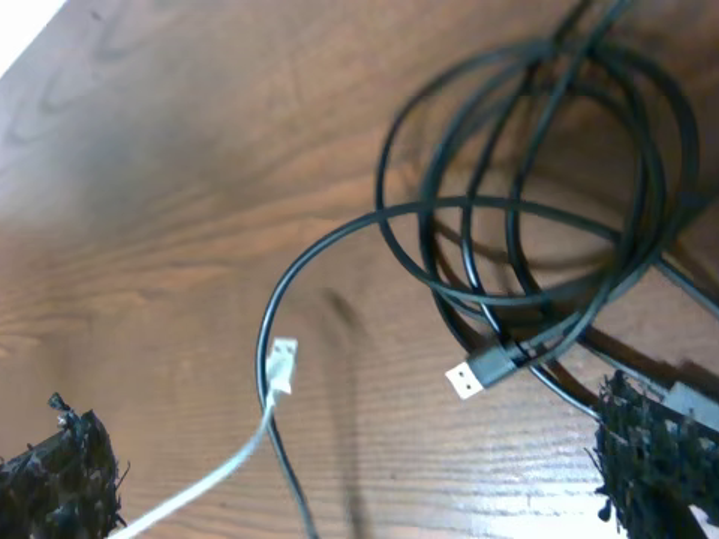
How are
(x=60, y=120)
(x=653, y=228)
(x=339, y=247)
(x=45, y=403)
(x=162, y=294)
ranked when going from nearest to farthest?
1. (x=653, y=228)
2. (x=339, y=247)
3. (x=162, y=294)
4. (x=45, y=403)
5. (x=60, y=120)

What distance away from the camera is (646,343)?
18.2 centimetres

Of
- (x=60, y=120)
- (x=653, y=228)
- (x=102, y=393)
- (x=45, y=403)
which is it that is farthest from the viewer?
(x=60, y=120)

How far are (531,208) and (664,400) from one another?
0.086m

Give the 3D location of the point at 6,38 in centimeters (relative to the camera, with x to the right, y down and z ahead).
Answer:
(-39.8, -26.1, 52.6)

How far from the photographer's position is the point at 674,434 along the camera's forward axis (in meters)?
0.075

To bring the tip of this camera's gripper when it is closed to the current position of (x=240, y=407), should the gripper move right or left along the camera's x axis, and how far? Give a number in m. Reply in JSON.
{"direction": "left", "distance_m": 0.070}

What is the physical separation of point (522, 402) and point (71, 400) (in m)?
0.381

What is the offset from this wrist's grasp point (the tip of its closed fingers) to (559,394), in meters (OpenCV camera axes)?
(0.083, 0.015, 0.100)

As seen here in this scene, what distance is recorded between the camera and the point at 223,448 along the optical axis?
0.987ft

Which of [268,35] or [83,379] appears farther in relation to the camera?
[83,379]

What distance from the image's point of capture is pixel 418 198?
240 mm

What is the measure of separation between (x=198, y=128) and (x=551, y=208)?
0.829 feet

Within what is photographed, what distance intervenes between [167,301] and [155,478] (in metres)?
0.125

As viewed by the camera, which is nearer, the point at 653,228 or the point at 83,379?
the point at 653,228

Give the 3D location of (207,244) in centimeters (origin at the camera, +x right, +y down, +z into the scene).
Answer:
(-10.4, -1.7, 32.7)

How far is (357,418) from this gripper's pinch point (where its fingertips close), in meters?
0.160

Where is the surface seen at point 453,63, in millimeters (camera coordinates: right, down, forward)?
(45, -100, 236)

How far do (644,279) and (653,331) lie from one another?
1.9 centimetres

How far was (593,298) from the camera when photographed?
7.27 inches

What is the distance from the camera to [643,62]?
19.0 centimetres

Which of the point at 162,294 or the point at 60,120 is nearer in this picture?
the point at 162,294

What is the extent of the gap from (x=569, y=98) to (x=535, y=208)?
0.048 m

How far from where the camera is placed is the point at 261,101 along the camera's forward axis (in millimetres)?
310

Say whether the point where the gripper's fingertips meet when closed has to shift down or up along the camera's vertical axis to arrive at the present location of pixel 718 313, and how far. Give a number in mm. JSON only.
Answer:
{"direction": "up", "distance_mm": 19}

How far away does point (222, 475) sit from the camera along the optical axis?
299 mm

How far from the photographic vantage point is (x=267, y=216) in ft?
0.976
